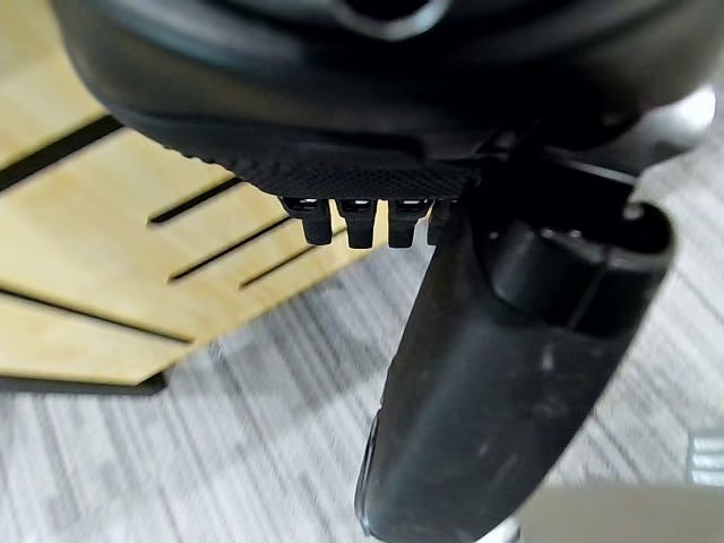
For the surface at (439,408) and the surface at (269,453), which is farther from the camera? The surface at (269,453)
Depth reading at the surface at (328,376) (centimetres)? 64.8 centimetres
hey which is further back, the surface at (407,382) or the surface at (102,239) The surface at (102,239)
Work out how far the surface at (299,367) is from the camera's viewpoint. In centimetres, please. 65.9 centimetres
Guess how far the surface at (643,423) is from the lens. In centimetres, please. 57.6 centimetres
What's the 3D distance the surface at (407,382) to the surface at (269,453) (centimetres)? 65.9 centimetres
